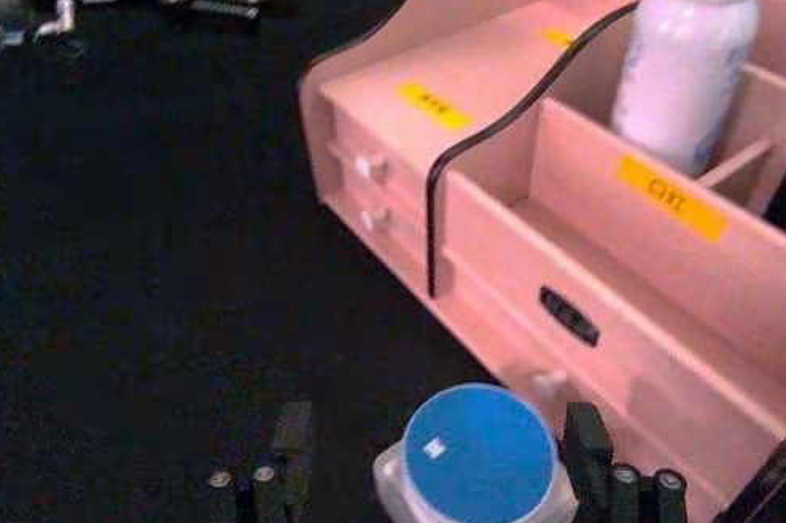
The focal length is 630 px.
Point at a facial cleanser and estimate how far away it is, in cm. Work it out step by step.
Position in the image: (696, 32)
Edges: (639, 8), (750, 46)
Apparent size = √((750 − 639)² + (46 − 8)²) = 117 px
Actual size ≈ 4.2 cm
Depth = focal length × actual size ÷ apparent size = 630 × 4.2 ÷ 117 = 22.6 cm
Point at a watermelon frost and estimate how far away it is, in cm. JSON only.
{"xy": [478, 468], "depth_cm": 21.4}
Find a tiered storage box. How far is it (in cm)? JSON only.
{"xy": [462, 113], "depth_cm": 32.0}
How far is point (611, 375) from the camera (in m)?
0.24
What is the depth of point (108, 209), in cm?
39.9
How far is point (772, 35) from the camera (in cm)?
29.9
